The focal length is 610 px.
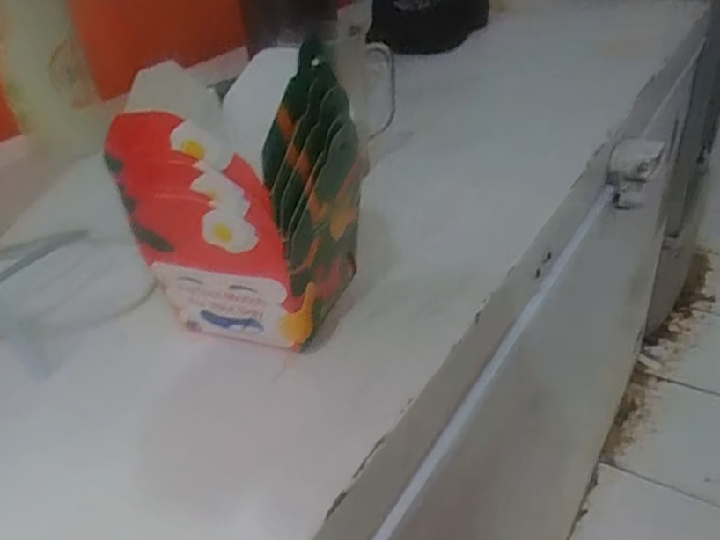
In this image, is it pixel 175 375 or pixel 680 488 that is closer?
pixel 175 375

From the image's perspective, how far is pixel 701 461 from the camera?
129.9 cm

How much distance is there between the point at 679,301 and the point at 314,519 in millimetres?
1457

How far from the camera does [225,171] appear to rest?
30.1 cm

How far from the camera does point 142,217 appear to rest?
0.340 m

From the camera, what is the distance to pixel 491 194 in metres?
1.102

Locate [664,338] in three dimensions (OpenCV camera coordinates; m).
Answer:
(0.764, 0.171, 1.540)

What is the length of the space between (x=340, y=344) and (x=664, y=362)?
4.523 ft

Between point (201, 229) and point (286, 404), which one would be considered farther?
point (286, 404)

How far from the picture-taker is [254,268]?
1.108 ft

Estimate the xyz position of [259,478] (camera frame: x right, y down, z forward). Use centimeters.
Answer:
(-5.3, 11.0, 32.3)

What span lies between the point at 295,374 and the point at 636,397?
1260 mm

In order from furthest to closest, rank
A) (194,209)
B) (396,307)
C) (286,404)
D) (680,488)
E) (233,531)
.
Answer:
1. (680,488)
2. (396,307)
3. (286,404)
4. (194,209)
5. (233,531)

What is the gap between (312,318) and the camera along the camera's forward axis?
0.363m

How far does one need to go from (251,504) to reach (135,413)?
0.090 m

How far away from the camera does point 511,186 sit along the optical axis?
1.041 metres

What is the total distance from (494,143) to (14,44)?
0.618 m

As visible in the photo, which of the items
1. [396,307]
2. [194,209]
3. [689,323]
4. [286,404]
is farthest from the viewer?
[689,323]

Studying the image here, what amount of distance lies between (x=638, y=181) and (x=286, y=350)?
451 millimetres

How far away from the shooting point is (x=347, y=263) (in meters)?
0.407

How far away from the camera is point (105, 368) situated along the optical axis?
1.263ft

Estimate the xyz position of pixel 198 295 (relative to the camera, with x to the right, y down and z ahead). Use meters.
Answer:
(-0.098, 0.015, 0.372)

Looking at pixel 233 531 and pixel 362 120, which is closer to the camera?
pixel 233 531
